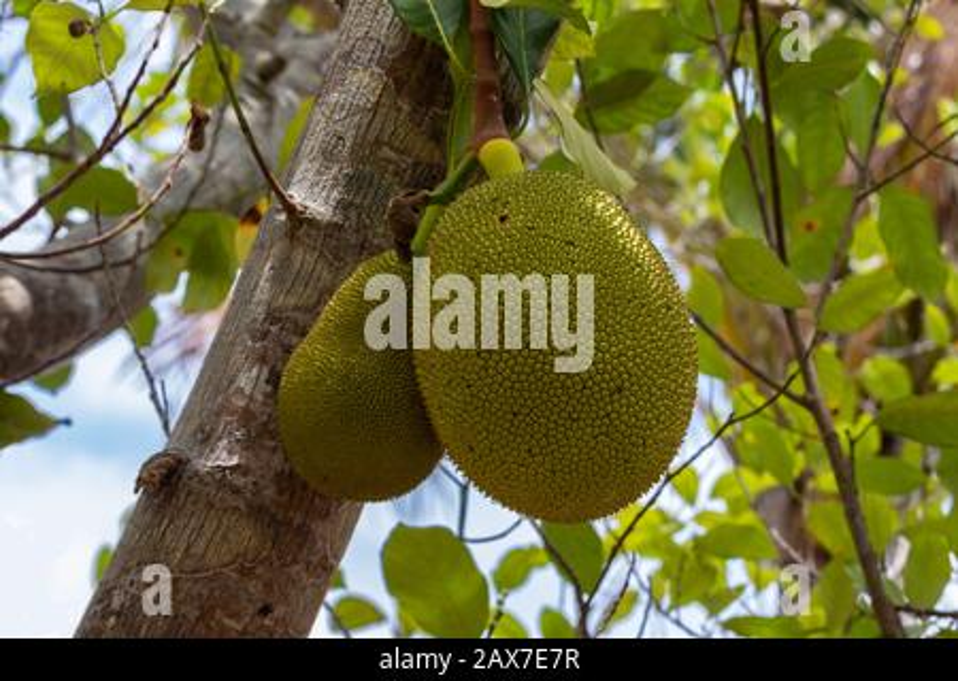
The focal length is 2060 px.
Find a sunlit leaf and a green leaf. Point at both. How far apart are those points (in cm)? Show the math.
Sunlit leaf: pixel (435, 582), depth ≈ 185.2 cm
Green leaf: pixel (744, 184), depth ≈ 218.4 cm
Gap across the image ≈ 49.9 cm
Depth gap = 218.4 - 185.2 = 33.2 cm
Total distance = sqrt(gap across the image^2 + depth gap^2) = sqrt(49.9^2 + 33.2^2) = 59.9 cm
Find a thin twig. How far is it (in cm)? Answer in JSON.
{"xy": [748, 362], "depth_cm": 212.5}
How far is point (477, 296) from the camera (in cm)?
151.2
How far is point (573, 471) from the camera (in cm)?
148.6
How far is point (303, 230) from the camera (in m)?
1.682
